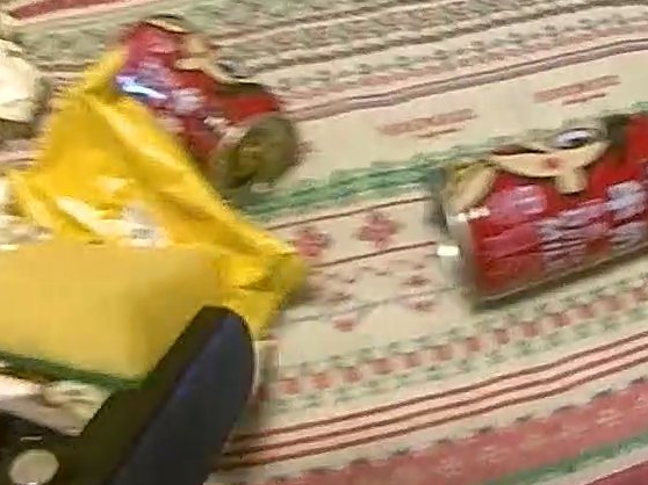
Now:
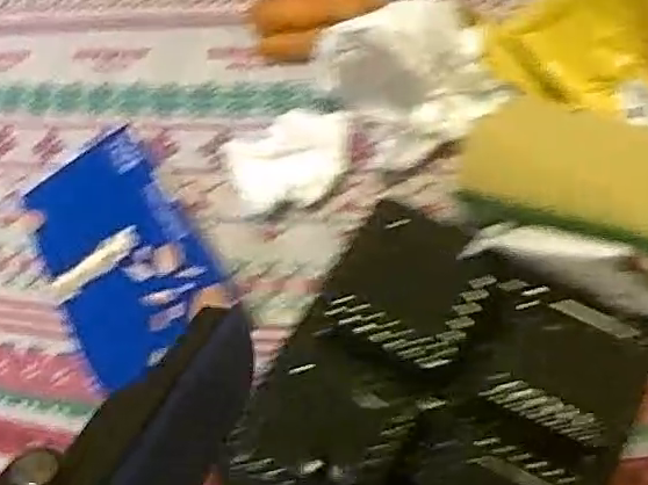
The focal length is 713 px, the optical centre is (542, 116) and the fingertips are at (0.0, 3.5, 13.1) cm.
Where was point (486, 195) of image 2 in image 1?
out of view
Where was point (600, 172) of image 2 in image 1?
[35, 312]
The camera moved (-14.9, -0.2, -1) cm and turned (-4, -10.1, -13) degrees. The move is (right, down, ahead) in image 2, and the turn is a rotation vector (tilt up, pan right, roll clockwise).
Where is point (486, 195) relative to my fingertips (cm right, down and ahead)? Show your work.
In image 1: out of view, so can't triangulate
Depth by eye ≈ 21.8 cm
Right of the camera = (x - centre x) · depth / focal length = (486 - 542) · 21.8 / 713 = -1.7 cm
Down from the camera = (y - centre y) · depth / focal length = (195 - 116) · 21.8 / 713 = 2.4 cm
From the fingertips = (right, down, depth) - fingertips = (-1.7, 2.4, 21.8) - (0.0, 3.5, 13.1) = (-1.7, -1.1, 8.7) cm
Would the fingertips close on that exact spot? no
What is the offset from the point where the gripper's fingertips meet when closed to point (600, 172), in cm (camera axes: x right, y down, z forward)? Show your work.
In image 1: (35, 312)
Lens distortion: too large to triangulate
Depth by eye ≈ 21.1 cm
Right of the camera = (x - centre x) · depth / focal length = (600 - 542) · 21.1 / 713 = 1.7 cm
Down from the camera = (y - centre y) · depth / focal length = (172 - 116) · 21.1 / 713 = 1.7 cm
From the fingertips = (right, down, depth) - fingertips = (1.7, 1.7, 21.1) - (0.0, 3.5, 13.1) = (1.7, -1.8, 8.0) cm
Would the fingertips close on that exact spot? no
